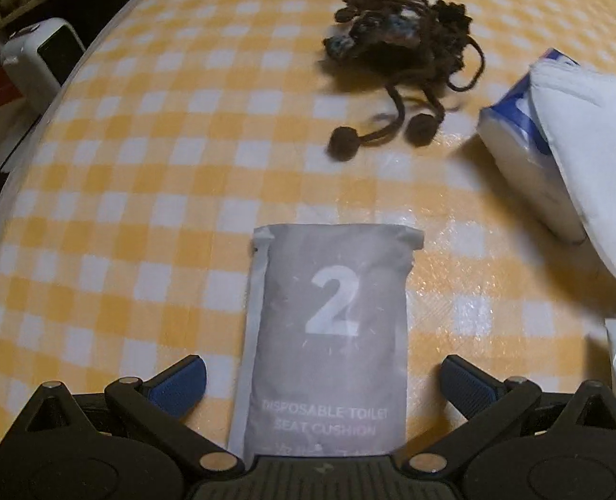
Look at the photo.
> How far away from the viewer does the blue-and-white tissue pack sit? Roughly is fine. Reply in plain English. It may not be in the frame, in which case answer "skip".
Looking through the camera, the blue-and-white tissue pack is about 152 millimetres away.
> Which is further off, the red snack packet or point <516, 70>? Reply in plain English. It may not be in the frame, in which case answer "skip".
skip
> Is it more than 100 millimetres from the camera to the yellow checked tablecloth at <143, 153>? Return a boolean. It may not be in the frame, in which case answer "skip".
True
> Which of these is closer to the viewer: point <407, 48> or point <88, 431>? Reply in plain English.
Of point <88, 431> and point <407, 48>, the one nearer the lens is point <88, 431>.
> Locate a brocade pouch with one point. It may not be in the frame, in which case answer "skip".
skip
> What's the straight distance from point <357, 51> over to point <293, 200>? Roughly is fine. Reply in plain English.
The segment joining point <357, 51> and point <293, 200> has a length of 98 millimetres.
